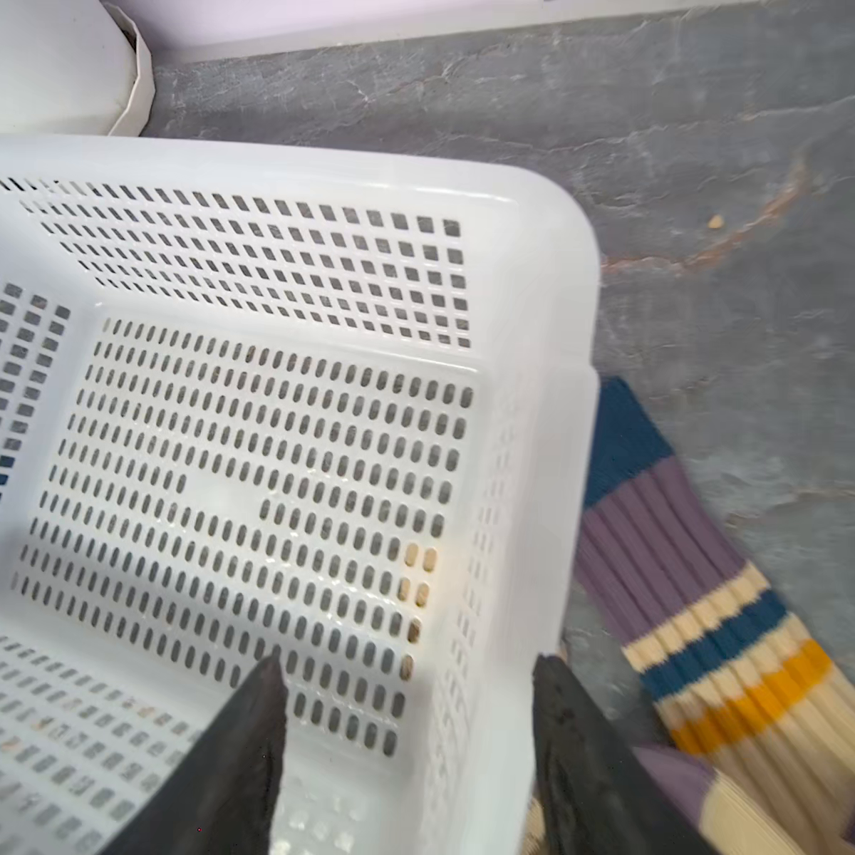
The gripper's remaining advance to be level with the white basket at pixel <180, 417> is 19.1 centimeters.
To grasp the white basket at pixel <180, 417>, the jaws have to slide left.
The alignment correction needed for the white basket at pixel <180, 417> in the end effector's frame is 13.5 centimeters left and 4.0 centimeters down.
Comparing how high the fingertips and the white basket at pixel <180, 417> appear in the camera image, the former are lower.
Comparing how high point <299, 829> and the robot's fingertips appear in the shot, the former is lower.
